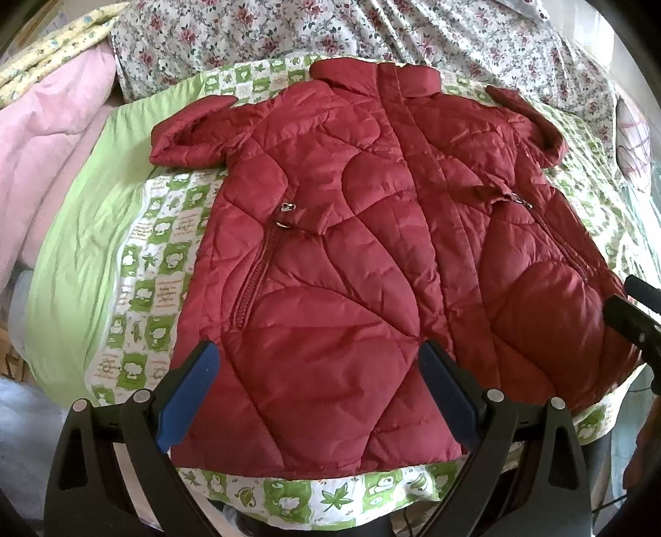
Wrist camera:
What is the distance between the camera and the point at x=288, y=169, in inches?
about 11 in
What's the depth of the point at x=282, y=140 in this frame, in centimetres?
about 30 cm
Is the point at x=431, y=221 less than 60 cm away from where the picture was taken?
yep
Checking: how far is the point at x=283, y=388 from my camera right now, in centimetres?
about 16 cm
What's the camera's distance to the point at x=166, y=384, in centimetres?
about 7 cm
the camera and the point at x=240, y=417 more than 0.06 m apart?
yep
